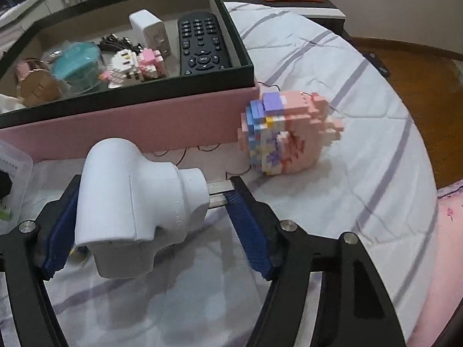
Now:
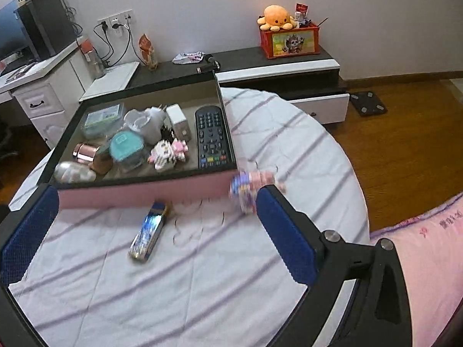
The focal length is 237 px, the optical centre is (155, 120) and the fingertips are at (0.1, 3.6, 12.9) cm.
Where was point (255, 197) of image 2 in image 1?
[286, 143]
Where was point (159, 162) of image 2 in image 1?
[115, 79]
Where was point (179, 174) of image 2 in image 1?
[148, 92]
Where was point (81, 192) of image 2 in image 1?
[5, 133]
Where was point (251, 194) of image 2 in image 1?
[279, 139]
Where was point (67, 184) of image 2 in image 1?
out of view
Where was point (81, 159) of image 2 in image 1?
[19, 89]
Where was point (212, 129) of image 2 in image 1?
[202, 37]
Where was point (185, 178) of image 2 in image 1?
[158, 102]
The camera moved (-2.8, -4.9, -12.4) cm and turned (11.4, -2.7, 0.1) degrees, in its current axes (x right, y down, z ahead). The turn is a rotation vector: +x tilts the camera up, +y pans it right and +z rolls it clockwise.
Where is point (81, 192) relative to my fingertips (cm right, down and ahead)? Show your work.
Same point in image 1: (5, 133)
Lens distortion: too large to triangulate
Depth ≈ 29.2 cm
Right of the camera ≈ -9.8 cm
Down from the camera ≈ 9.5 cm
From the fingertips = (right, down, depth) - fingertips = (-9.8, 9.5, 29.2) - (0.1, 3.6, 12.9) = (-9.9, 5.9, 16.3) cm
Between the fingers? no
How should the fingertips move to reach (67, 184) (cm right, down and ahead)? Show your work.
Same point in image 1: out of view, so can't triangulate
Depth ≈ 29.2 cm
Right of the camera ≈ -11.7 cm
Down from the camera ≈ 8.5 cm
From the fingertips = (right, down, depth) - fingertips = (-11.7, 8.5, 29.2) - (0.1, 3.6, 12.9) = (-11.8, 4.9, 16.3) cm
Between the fingers? no
